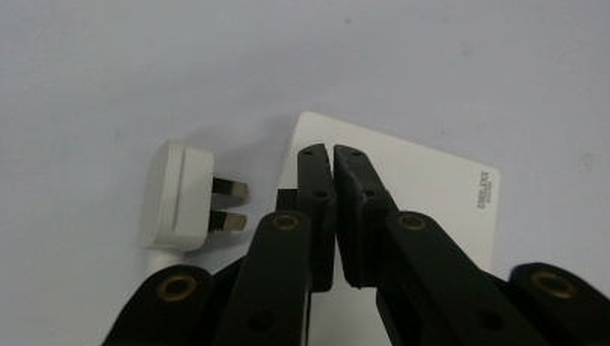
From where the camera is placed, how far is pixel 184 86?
0.151 meters

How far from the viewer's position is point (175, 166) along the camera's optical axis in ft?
0.348

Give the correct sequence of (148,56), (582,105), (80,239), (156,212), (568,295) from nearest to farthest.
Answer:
(568,295) < (156,212) < (80,239) < (148,56) < (582,105)

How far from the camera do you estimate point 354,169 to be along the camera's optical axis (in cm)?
8.8

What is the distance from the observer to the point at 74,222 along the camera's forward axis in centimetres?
13.2

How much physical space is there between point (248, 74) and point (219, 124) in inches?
1.12

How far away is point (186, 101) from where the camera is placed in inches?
5.87

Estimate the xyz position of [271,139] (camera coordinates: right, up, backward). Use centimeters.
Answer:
(-1.5, 1.5, -15.0)

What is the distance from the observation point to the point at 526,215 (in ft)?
0.511

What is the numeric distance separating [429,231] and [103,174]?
13.1cm

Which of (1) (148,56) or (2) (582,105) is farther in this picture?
(2) (582,105)

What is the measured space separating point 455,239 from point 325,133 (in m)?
0.063

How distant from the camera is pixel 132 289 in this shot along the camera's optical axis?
0.422ft

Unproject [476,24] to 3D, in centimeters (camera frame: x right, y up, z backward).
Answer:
(9.5, 8.2, -17.9)

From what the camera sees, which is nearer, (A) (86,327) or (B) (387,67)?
(A) (86,327)

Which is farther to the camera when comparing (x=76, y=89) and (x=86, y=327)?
(x=76, y=89)

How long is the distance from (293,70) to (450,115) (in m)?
0.082

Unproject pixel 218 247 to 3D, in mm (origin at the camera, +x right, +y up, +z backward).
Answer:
(-36, -31, -136)

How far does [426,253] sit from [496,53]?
16.0 centimetres

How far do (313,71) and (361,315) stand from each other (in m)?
0.111

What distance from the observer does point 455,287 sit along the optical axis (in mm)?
55

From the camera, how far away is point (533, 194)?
0.521 ft

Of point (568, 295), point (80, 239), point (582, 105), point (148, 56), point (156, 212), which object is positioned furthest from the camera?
point (582, 105)
